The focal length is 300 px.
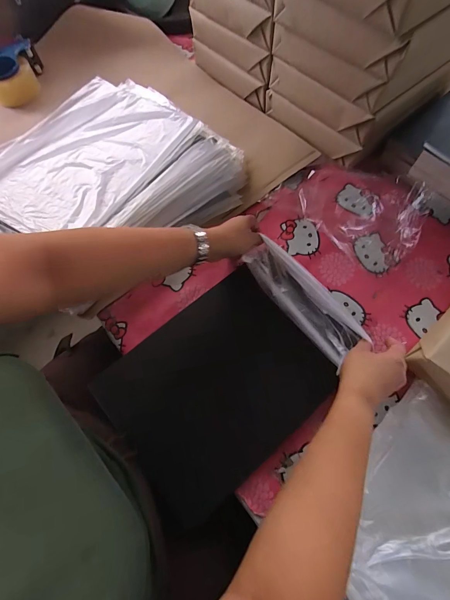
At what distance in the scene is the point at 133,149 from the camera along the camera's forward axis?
58.3 centimetres

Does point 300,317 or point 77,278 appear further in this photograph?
point 300,317

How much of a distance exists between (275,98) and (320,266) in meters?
0.411

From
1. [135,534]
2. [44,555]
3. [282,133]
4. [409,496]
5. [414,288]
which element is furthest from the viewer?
[282,133]

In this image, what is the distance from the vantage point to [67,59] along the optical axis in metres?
0.812

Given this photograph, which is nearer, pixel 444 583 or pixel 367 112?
pixel 444 583

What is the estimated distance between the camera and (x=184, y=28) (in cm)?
85.6

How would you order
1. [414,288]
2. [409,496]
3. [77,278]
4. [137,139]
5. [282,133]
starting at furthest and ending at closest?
[282,133], [137,139], [414,288], [409,496], [77,278]

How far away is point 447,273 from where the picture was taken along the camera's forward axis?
540 millimetres

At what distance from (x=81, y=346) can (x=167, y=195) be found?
31.3cm

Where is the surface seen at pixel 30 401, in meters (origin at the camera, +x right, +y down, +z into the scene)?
(-0.155, 0.081, 0.240)

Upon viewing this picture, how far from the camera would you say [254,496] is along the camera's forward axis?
41.1cm

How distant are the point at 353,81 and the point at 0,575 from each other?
0.712 metres

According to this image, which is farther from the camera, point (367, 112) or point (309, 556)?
point (367, 112)

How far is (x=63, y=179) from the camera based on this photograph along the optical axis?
55.2 centimetres

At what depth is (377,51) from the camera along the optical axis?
45.0 cm

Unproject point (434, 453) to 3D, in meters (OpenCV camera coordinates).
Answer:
(0.271, 0.198, 0.389)

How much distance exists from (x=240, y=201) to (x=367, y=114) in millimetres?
267

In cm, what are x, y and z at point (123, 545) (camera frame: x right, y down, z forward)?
(-7.3, 17.8, 21.9)

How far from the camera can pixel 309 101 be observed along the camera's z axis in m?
0.619

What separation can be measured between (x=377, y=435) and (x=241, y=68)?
78.7 centimetres

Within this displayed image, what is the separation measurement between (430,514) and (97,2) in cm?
129.1

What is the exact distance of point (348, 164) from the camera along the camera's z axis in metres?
0.622
